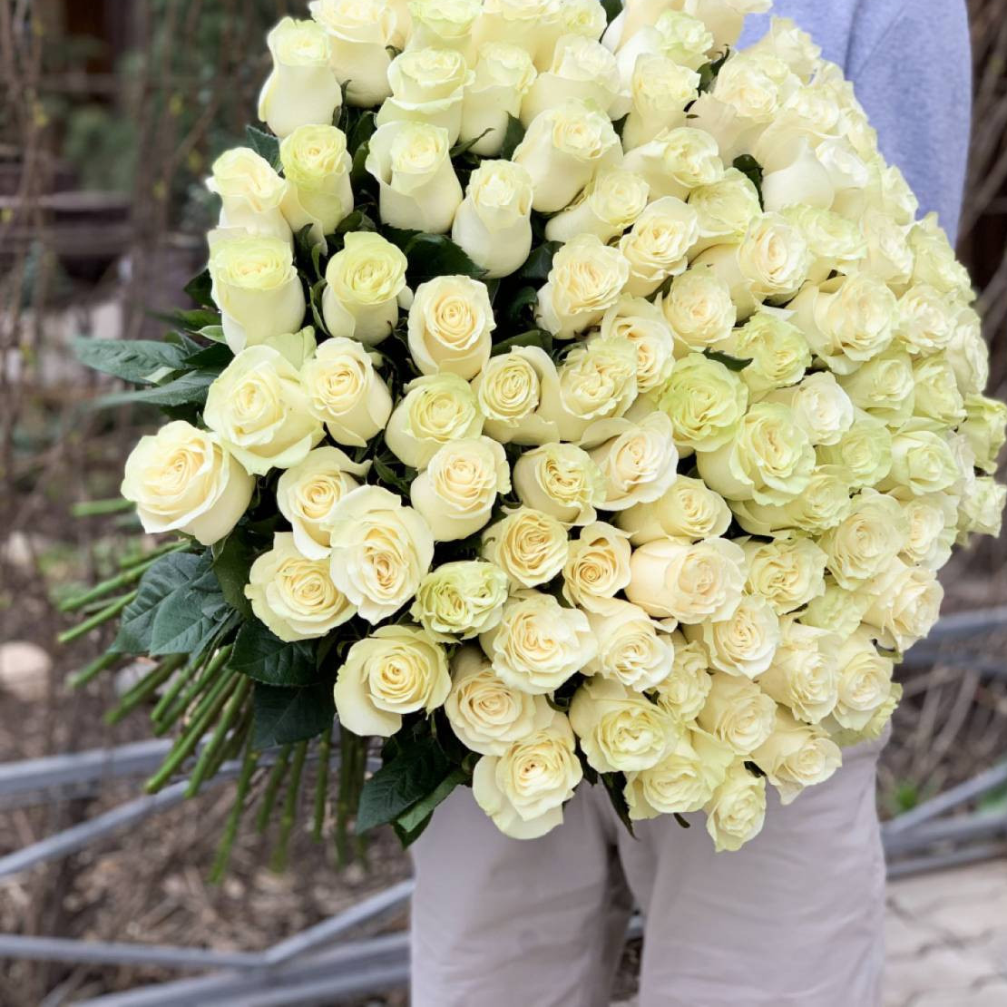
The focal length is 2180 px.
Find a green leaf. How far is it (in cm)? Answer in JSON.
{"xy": [129, 357], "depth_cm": 149.8}
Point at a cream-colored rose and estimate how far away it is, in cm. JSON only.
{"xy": [530, 778], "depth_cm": 137.1}
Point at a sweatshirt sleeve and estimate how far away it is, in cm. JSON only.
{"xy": [923, 94], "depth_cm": 171.3}
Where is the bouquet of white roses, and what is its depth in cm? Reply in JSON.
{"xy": [549, 402], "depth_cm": 138.0}
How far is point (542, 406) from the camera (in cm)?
138.5
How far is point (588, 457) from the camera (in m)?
1.367
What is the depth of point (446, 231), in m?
1.425
